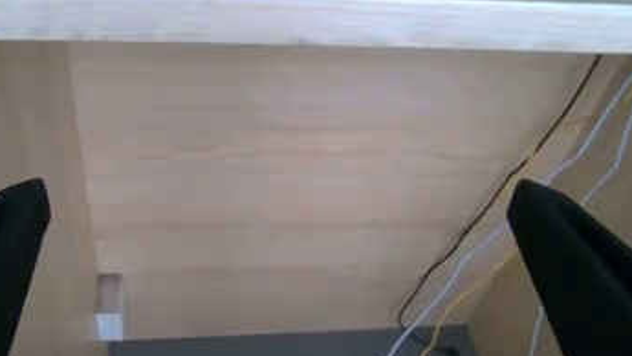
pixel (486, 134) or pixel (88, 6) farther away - Pixel (486, 134)
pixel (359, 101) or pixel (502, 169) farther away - Pixel (502, 169)
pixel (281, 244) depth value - 101.1 centimetres
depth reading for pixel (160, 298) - 103.9 centimetres
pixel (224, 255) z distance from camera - 100.0 centimetres
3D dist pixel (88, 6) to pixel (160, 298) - 91.3 centimetres
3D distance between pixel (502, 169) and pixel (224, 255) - 46.5 centimetres
